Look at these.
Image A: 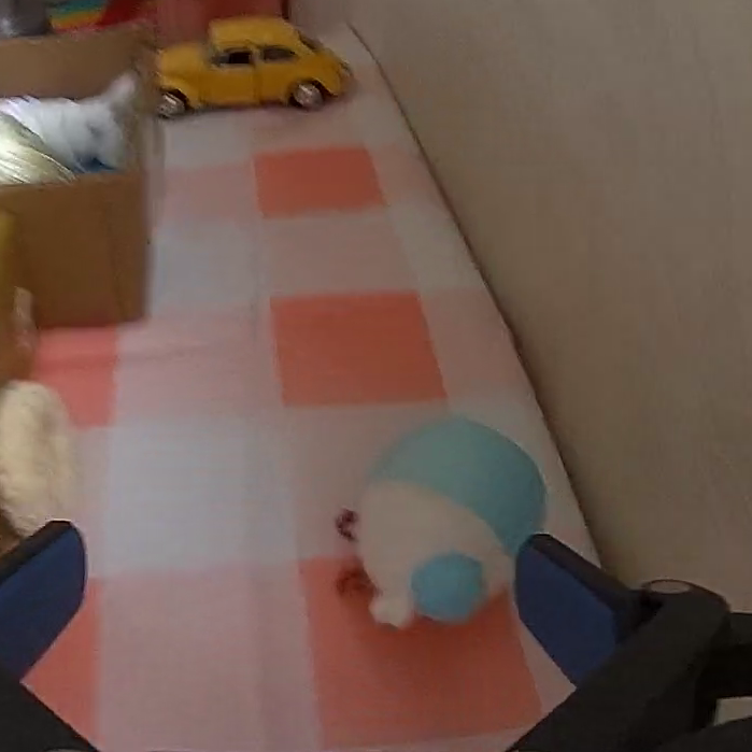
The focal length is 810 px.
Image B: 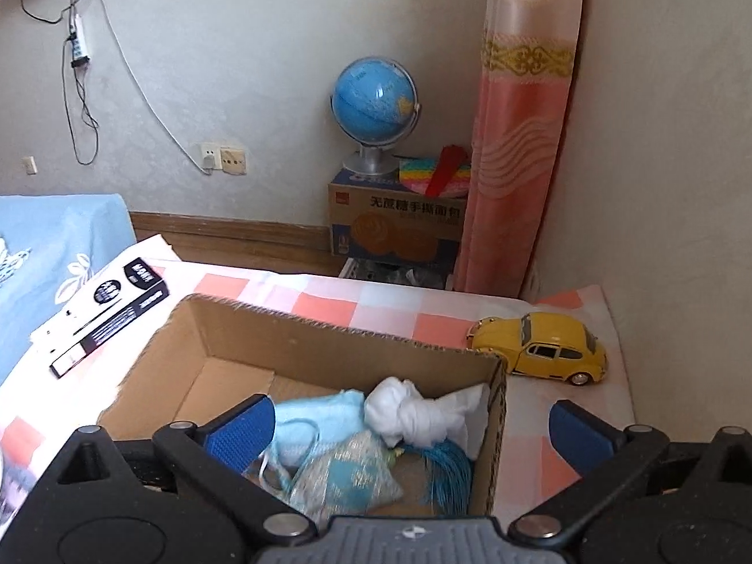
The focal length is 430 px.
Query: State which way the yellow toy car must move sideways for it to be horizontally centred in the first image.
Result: right
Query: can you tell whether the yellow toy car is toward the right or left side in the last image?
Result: right
